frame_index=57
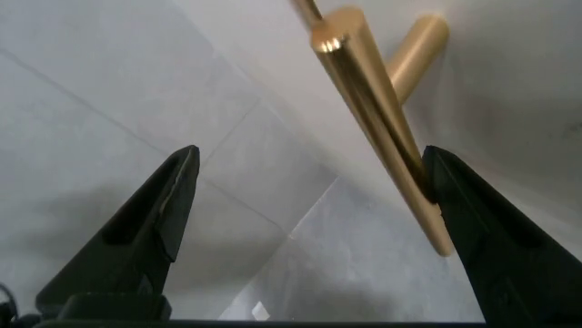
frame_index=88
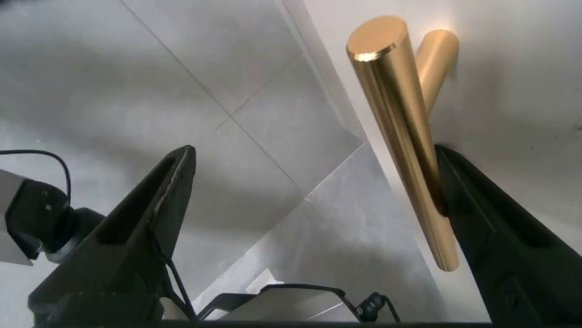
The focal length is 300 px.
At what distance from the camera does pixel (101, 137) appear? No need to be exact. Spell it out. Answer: Fifty-three centimetres
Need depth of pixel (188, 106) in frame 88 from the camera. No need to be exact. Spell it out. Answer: Fifty-six centimetres
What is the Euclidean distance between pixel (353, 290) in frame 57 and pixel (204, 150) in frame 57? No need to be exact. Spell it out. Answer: Forty-seven centimetres
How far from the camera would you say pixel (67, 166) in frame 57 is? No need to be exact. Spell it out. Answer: Forty-seven centimetres
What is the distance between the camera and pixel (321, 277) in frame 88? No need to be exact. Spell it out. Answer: Seventy-six centimetres
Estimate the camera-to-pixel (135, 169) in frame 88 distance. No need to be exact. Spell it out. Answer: Sixty centimetres
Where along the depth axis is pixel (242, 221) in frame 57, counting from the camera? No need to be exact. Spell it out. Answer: Seventy-two centimetres
